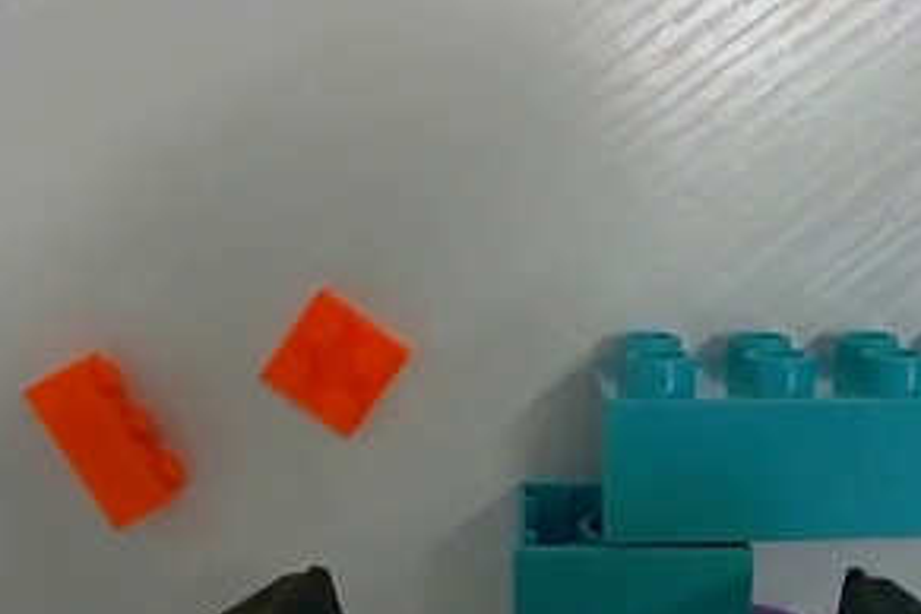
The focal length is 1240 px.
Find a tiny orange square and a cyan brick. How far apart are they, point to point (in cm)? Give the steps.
Tiny orange square: pixel (333, 368), depth ~ 18.2 cm
Cyan brick: pixel (875, 441), depth ~ 16.1 cm
Difference across the image ~ 7.6 cm
Depth difference = 18.2 - 16.1 = 2.1 cm
Distance = sqrt(difference across the image**2 + depth difference**2) = sqrt(7.6**2 + 2.1**2) = 7.9 cm
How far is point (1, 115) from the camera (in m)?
0.17
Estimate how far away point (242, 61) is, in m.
0.17
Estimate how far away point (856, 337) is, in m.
0.18
